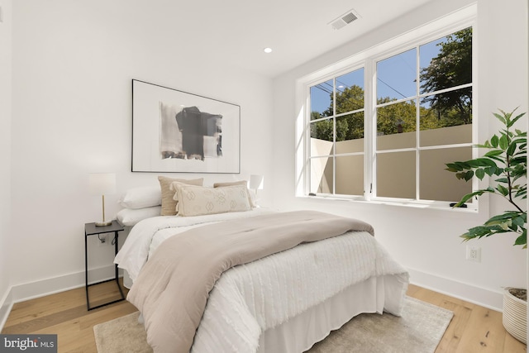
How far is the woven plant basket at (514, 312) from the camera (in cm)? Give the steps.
Edges: (519, 288), (519, 341)
Real size ≈ 35.1 cm
Apparent size = 341 − 288 = 53 px
Focal length ≈ 240 px
Distance = focal length × real size / apparent size = 240 × 35.1 / 53 = 158.9 cm
